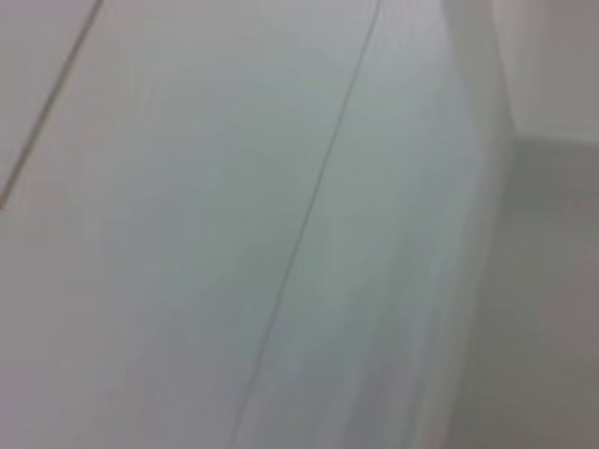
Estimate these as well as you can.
Query: Where along the depth axis is point (385, 277), counting from the camera? Reply in plain English.
Result: I'd say 983 mm.
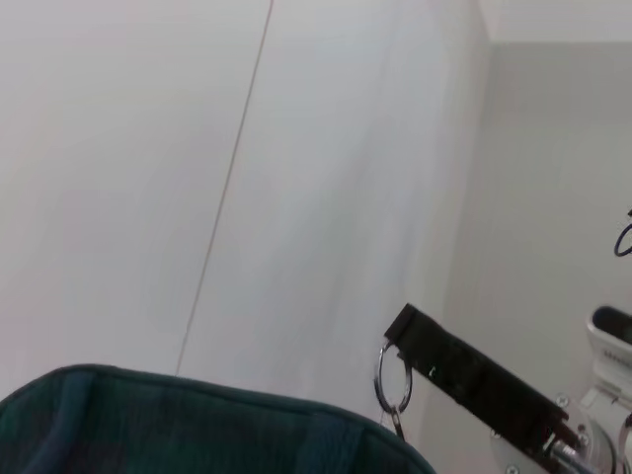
Query: Where along the depth axis is point (511, 197), counting from the camera? Reply in plain English.
Result: I'd say 1664 mm.
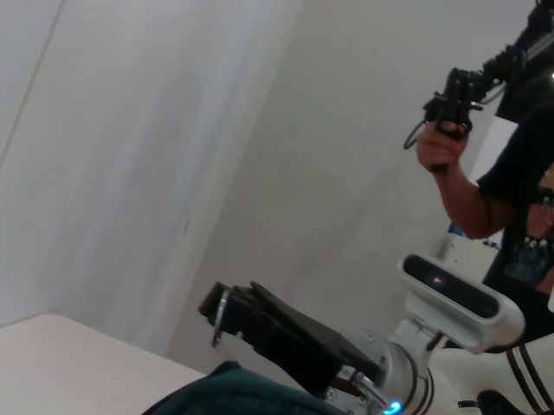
Query: Where along the depth axis is point (155, 349), counting from the camera? Reply in plain English.
Result: I'd say 1516 mm.
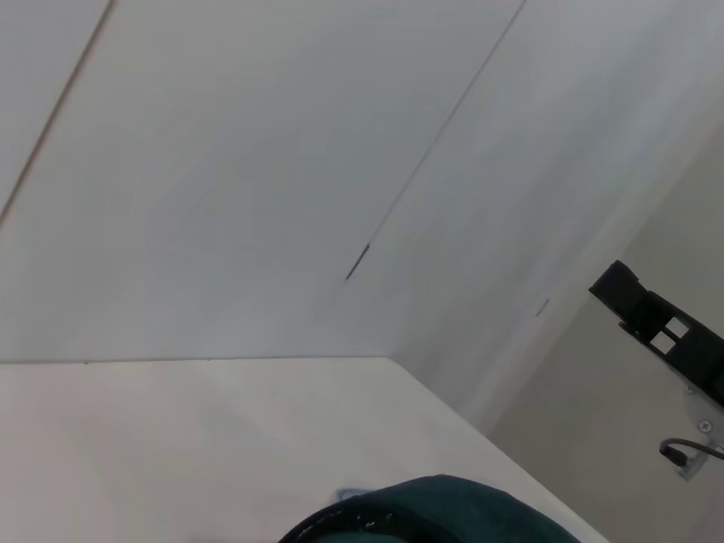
Query: Where along the depth axis is point (403, 84), counting from the camera? Reply in plain English.
Result: I'd say 577 mm.
